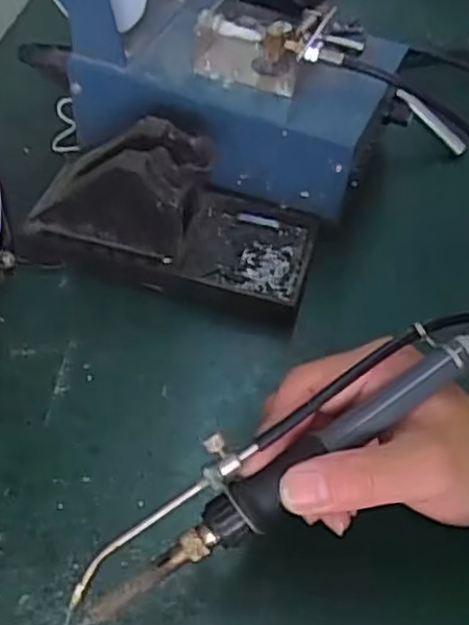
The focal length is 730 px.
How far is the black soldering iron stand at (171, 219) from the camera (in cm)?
40.8
